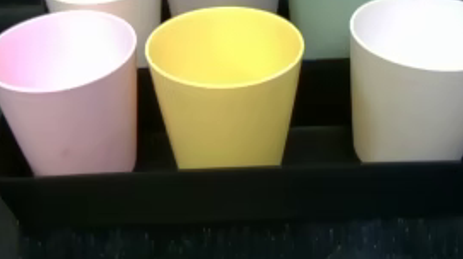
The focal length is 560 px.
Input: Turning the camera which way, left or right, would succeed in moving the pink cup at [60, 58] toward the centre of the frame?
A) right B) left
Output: B
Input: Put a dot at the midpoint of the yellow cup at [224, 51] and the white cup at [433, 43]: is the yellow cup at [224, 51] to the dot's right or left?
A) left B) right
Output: A
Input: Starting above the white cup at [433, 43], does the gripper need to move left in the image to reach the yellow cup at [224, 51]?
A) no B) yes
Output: B
